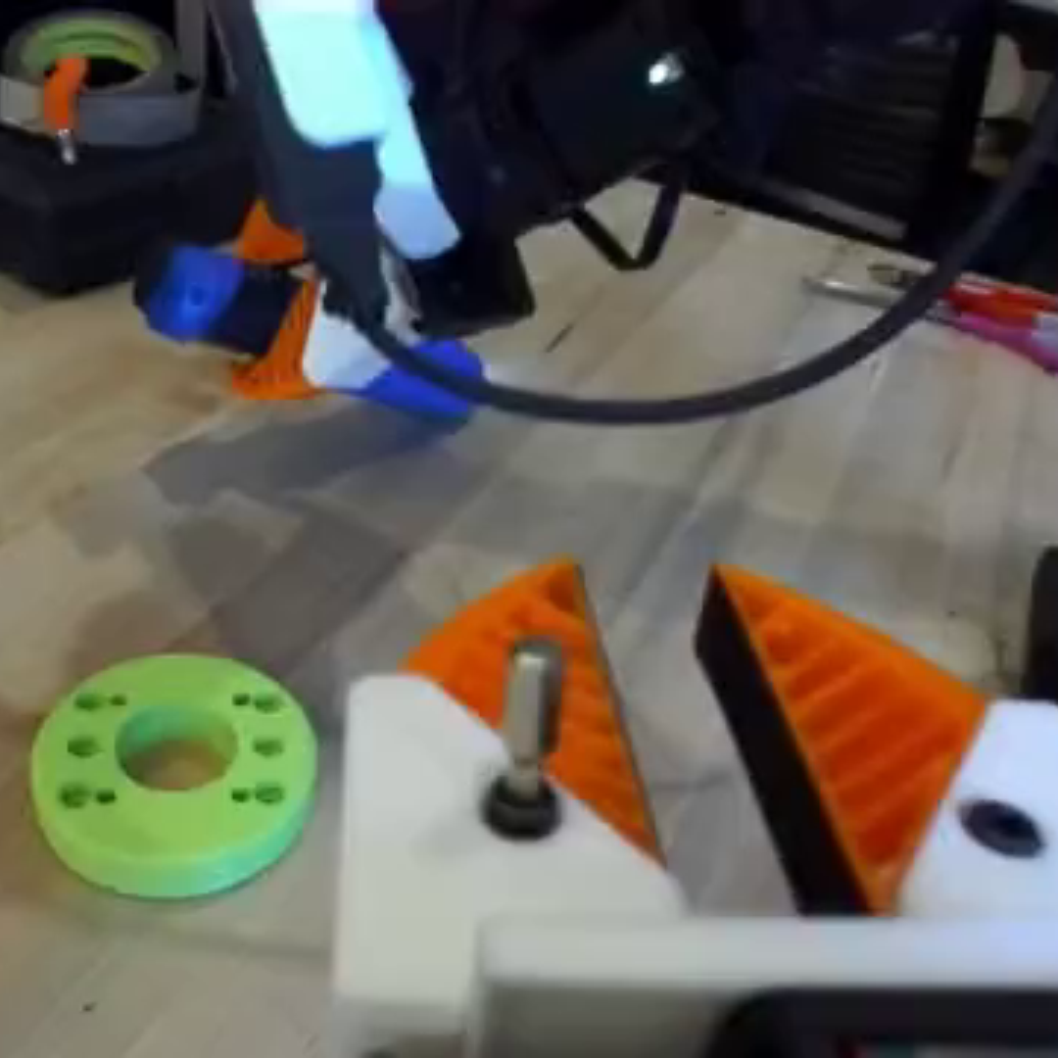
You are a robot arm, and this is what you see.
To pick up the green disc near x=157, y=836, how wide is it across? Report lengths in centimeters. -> Roughly 8.7 cm.
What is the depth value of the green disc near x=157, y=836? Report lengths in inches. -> Roughly 12.4 in.
